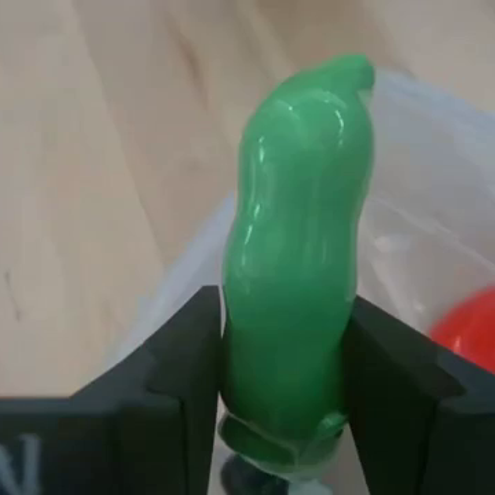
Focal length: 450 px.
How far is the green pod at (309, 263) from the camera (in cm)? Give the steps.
Physical size: about 2.6 cm
Edges: (224, 254), (356, 268)
Size in pixels = sqrt((356 - 224)^2 + (268 - 254)^2) = 133 px
Distance from the camera = focal length * physical size / size in pixels = 450 * 2.6 / 133 = 8.8 cm
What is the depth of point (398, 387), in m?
0.071
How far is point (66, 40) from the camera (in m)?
0.259
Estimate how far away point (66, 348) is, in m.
0.205
